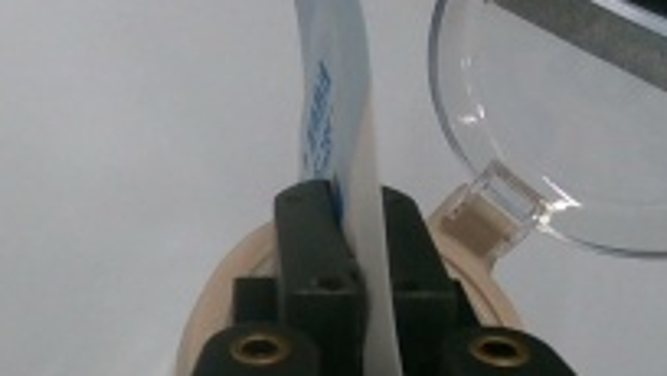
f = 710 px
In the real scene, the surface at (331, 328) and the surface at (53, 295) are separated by 17 cm, point to point.
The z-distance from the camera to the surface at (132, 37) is 29 cm.
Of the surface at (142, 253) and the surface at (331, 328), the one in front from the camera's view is the surface at (331, 328).
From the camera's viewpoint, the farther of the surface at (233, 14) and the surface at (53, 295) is the surface at (233, 14).
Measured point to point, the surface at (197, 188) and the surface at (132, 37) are 7 cm apart.
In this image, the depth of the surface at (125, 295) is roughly 23 cm.
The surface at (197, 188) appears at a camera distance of 26 cm.
